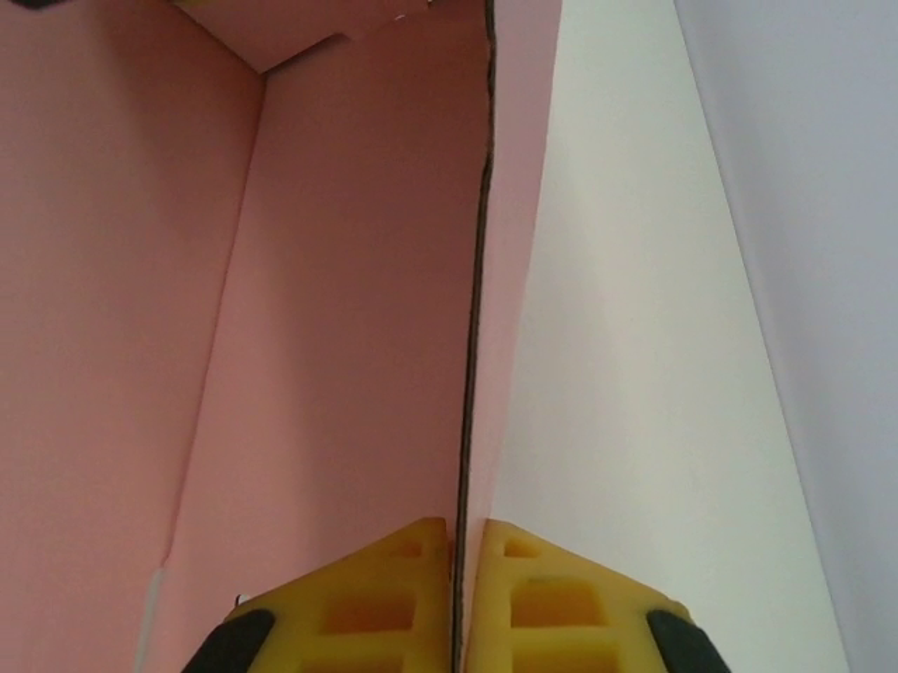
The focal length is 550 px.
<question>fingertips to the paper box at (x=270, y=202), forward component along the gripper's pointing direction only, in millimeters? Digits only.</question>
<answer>113</answer>
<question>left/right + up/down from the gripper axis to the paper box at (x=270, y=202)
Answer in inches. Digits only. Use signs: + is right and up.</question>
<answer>-2.4, 1.3</answer>
